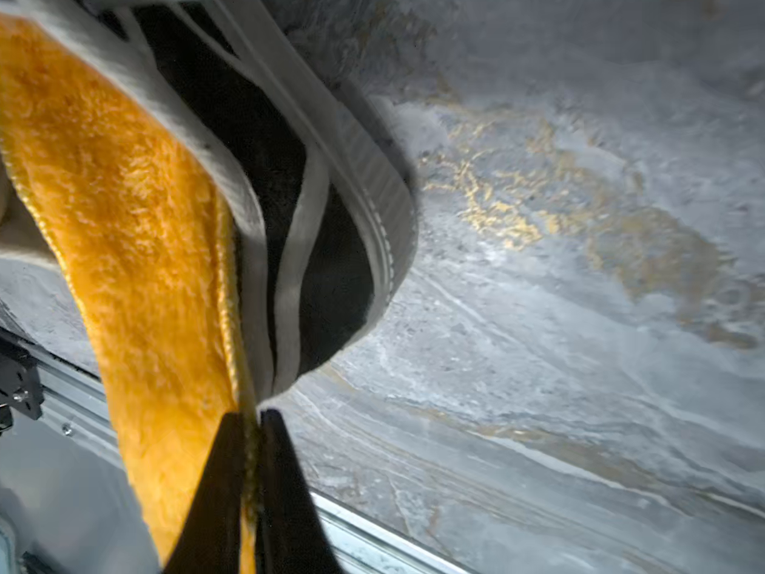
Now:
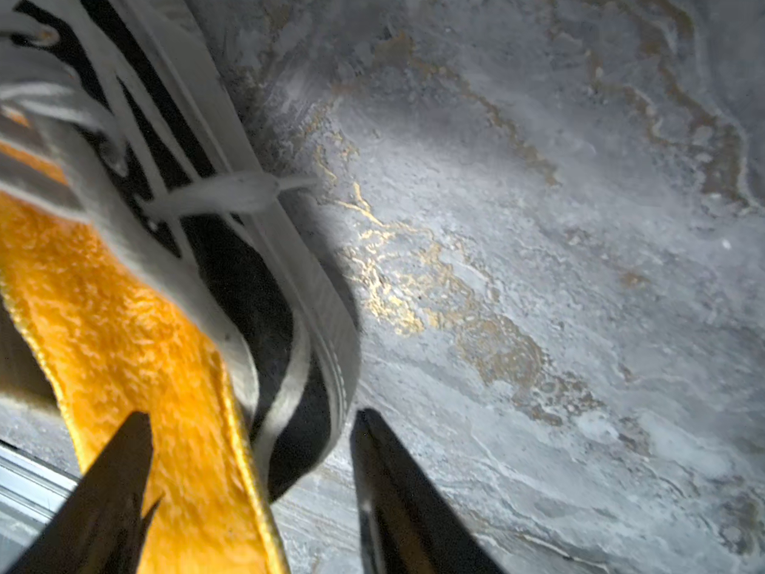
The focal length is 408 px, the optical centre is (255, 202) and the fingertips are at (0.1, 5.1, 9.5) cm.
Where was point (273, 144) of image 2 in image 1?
[337, 45]
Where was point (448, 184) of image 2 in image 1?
[556, 47]
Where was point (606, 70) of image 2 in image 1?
out of view
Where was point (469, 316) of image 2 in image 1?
[603, 214]
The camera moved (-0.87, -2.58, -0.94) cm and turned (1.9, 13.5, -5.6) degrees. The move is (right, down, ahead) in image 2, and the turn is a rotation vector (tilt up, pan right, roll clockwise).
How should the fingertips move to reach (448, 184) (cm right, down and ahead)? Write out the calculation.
Same point in image 1: (556, 47)
Lens distortion: small, but non-square pixels can throw off triangulation
Depth ≈ 15.5 cm
Right of the camera = (x - centre x) * depth / focal length = (448 - 255) * 15.5 / 408 = 7.3 cm
Down from the camera = (y - centre y) * depth / focal length = (184 - 202) * 15.5 / 408 = -0.7 cm
From the fingertips = (right, down, depth) - fingertips = (7.3, -0.7, 15.5) - (0.1, 5.1, 9.5) = (7.2, -5.8, 6.0) cm
If I closed now, would that point be between the fingertips? no
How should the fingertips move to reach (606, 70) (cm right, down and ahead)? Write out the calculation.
Same point in image 1: out of view, so can't triangulate
Depth ≈ 13.2 cm
Right of the camera ≈ 11.4 cm
Down from the camera ≈ -4.0 cm
From the fingertips = (right, down, depth) - fingertips = (11.4, -4.0, 13.2) - (0.1, 5.1, 9.5) = (11.3, -9.1, 3.7) cm
If I closed now, would that point be between the fingertips? no
